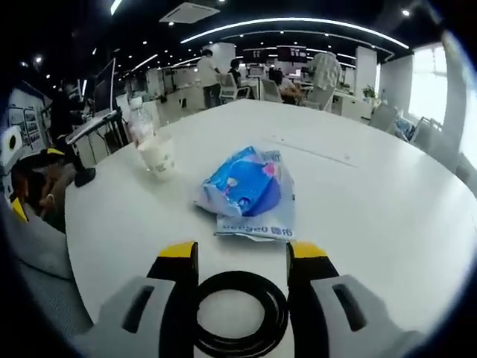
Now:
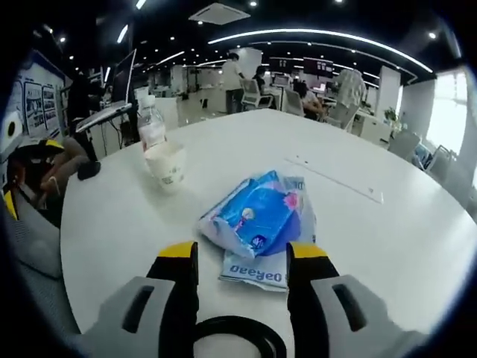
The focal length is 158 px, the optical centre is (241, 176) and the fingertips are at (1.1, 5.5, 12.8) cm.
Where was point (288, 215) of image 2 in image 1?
[267, 181]
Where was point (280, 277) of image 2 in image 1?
[266, 229]
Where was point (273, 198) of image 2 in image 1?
[252, 168]
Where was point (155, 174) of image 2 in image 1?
[149, 164]
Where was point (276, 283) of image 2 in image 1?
[263, 234]
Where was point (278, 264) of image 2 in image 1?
[263, 220]
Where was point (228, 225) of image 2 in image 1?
[217, 190]
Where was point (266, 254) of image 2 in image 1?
[252, 214]
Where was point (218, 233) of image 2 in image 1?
[209, 200]
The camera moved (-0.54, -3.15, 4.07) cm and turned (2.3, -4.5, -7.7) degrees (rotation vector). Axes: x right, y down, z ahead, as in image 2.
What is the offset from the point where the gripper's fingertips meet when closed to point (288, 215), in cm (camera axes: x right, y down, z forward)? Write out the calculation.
In image 1: (267, 181)
Lens distortion: too large to triangulate
Estimated depth ~ 21.3 cm
Right of the camera ~ 6.6 cm
Down from the camera ~ 5.7 cm
From the fingertips = (right, down, depth) - fingertips = (6.6, 5.7, 21.3) - (1.1, 5.5, 12.8) = (5.5, 0.2, 8.5) cm
Between the fingers? no
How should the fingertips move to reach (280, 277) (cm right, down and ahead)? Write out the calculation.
In image 1: (266, 229)
Lens distortion: too large to triangulate
Estimated depth ~ 14.0 cm
Right of the camera ~ 4.2 cm
Down from the camera ~ 10.9 cm
From the fingertips = (right, down, depth) - fingertips = (4.2, 10.9, 14.0) - (1.1, 5.5, 12.8) = (3.1, 5.4, 1.2) cm
Between the fingers? no
